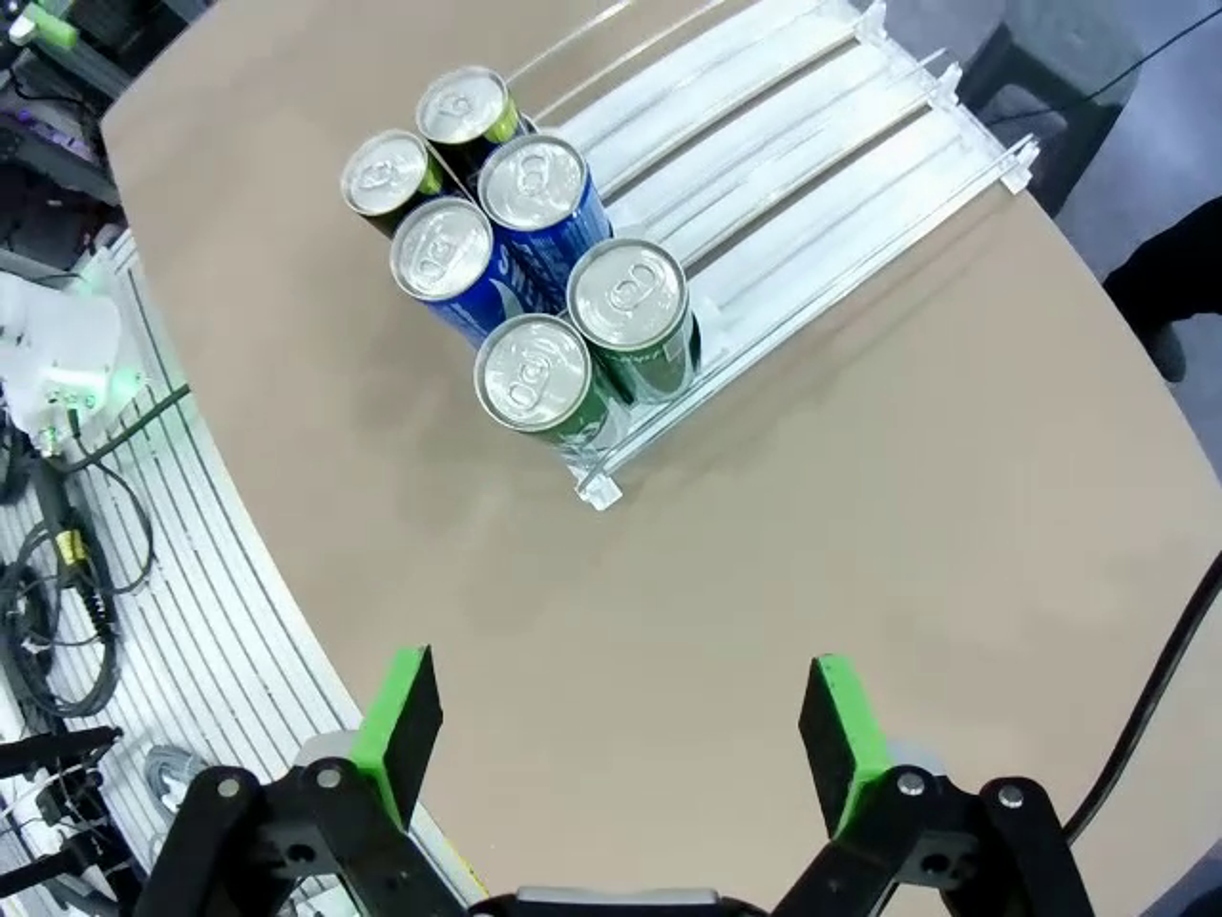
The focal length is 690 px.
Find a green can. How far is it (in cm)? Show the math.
Location: (631, 306)
Endpoints: (595, 350), (687, 285)
Size in the image = sqrt((687 - 595)^2 + (350 - 285)^2) = 113 px
True size: about 4.9 cm
Distance = focal length * true size / size in the image = 690 * 4.9 / 113 = 29.9 cm
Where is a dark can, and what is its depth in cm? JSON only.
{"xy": [392, 172], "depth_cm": 32.9}
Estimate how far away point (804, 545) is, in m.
0.40
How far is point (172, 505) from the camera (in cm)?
63.4
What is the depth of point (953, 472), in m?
0.39
